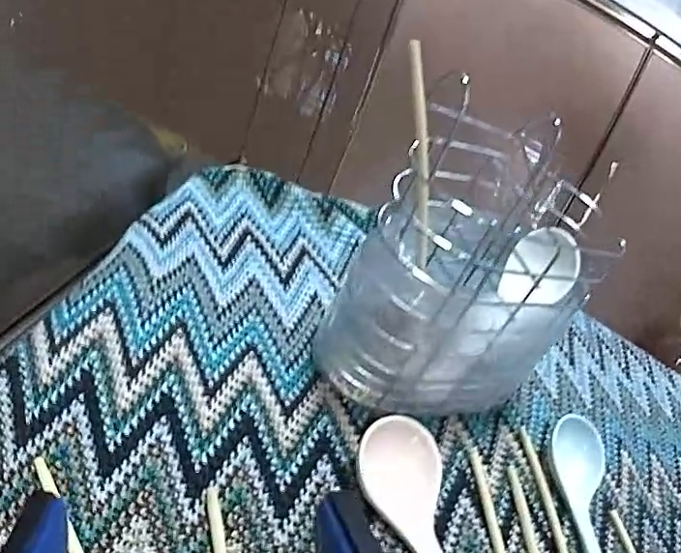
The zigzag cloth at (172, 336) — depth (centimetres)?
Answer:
The zigzag cloth at (172, 336) sits about 30.5cm away.
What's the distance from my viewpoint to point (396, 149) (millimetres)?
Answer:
Looks like 1178mm.
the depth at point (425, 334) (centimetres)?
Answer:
The depth is 28.7cm.
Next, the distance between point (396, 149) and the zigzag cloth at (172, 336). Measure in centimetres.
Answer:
It comes to 94.2cm.
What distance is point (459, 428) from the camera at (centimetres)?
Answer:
It's roughly 34.3cm from the lens.
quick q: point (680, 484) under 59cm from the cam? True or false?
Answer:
true
